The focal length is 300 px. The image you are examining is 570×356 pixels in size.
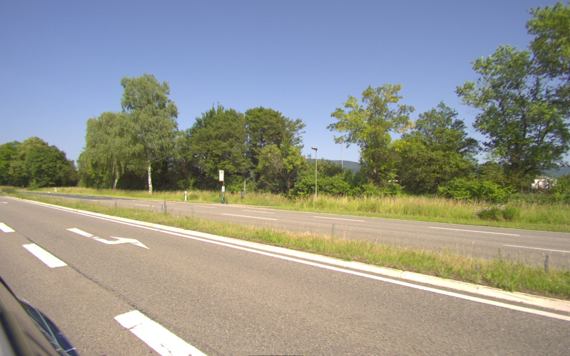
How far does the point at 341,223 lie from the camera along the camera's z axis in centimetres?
1395

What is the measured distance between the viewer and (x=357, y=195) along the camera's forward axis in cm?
3202

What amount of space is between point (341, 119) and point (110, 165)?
45.3 m

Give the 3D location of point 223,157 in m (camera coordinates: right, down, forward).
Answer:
(-8.18, -2.78, 42.39)

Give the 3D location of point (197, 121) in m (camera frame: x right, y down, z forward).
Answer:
(-14.25, -9.27, 51.11)

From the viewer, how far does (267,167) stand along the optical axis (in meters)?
37.7

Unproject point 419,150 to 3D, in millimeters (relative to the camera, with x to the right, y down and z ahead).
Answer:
(14188, -2612, 30241)

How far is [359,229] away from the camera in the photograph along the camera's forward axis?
11.3m

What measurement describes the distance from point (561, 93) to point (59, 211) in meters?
37.5

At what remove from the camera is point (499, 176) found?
2470 centimetres

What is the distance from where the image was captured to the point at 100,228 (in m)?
10.4

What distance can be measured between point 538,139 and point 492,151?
5.08m

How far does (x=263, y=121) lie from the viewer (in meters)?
40.9

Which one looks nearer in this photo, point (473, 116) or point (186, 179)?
point (473, 116)

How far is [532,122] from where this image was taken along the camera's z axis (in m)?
25.8

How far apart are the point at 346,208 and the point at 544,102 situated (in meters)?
19.5

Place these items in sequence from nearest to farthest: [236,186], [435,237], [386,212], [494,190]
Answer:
[435,237] < [386,212] < [494,190] < [236,186]

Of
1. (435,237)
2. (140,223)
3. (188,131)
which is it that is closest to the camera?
(435,237)

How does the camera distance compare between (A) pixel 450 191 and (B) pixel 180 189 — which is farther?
(B) pixel 180 189

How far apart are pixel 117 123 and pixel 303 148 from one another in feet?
92.1

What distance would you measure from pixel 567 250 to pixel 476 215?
355 inches

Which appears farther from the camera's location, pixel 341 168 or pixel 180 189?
pixel 180 189

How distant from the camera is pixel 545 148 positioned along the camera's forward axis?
2467cm
